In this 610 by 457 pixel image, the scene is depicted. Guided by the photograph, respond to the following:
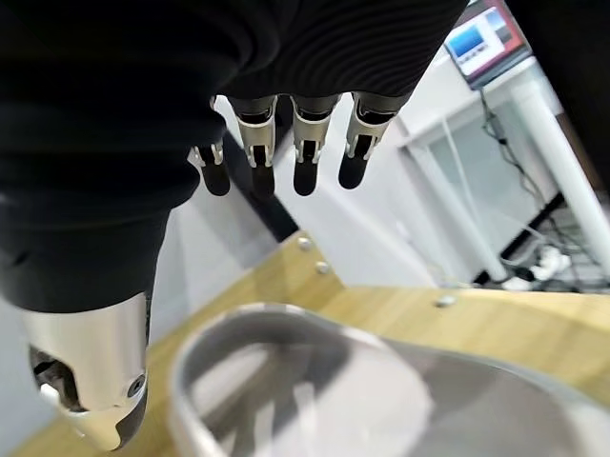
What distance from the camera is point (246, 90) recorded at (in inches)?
3.18

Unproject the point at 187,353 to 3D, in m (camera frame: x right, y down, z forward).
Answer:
(-0.060, 0.064, 0.175)

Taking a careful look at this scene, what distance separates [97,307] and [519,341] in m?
0.153

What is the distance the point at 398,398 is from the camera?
0.122 metres

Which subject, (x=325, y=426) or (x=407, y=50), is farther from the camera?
(x=325, y=426)

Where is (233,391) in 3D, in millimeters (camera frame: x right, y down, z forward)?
(-33, 86, 173)

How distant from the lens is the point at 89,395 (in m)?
0.080

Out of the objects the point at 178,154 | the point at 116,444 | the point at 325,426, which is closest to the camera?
the point at 178,154

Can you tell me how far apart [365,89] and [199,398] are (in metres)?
0.174

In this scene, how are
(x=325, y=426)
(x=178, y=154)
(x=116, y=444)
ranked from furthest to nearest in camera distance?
(x=325, y=426) → (x=116, y=444) → (x=178, y=154)

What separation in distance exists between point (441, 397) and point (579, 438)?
0.128 feet

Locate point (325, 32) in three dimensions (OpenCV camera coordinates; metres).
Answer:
(0.007, -0.044, 0.063)

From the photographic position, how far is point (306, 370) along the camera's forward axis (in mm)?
161

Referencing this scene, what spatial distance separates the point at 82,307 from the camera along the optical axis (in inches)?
2.60

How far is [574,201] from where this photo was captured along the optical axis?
3.024 feet

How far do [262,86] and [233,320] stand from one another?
0.452 feet

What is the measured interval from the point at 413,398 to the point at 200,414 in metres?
0.116

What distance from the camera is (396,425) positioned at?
0.381ft

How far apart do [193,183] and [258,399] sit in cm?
14.0

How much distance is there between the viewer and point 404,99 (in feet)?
0.325

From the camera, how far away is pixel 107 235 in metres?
0.060

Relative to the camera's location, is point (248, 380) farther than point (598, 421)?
Yes

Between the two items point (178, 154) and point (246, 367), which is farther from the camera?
point (246, 367)
